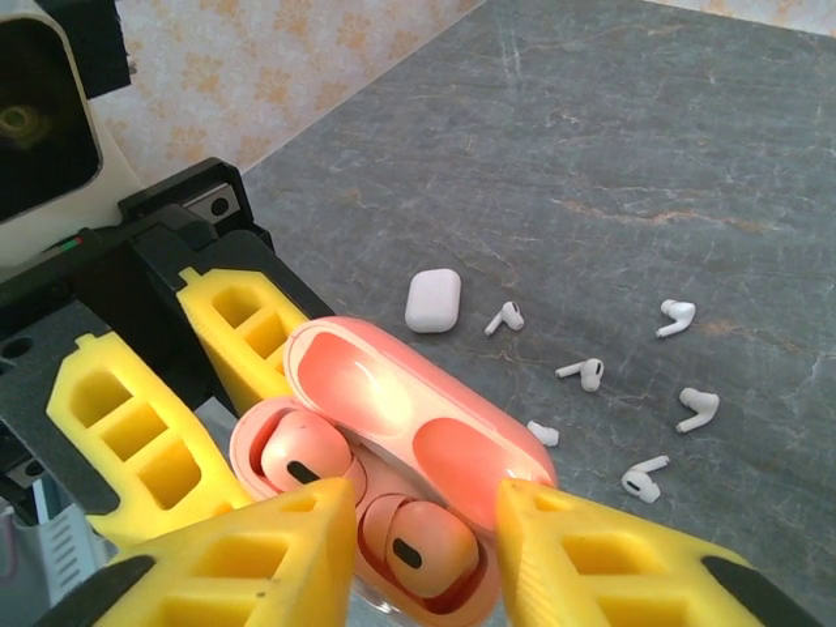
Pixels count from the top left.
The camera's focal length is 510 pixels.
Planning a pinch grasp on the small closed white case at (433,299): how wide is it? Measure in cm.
About 4.4 cm, judging by the image.
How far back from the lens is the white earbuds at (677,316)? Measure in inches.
Around 14.4 in.
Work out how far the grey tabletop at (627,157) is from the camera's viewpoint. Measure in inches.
The camera is 18.9 in from the grey tabletop at (627,157).
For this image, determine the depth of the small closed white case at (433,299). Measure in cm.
42.4 cm or so.
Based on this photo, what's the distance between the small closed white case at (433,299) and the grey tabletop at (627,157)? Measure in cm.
About 23.5 cm.
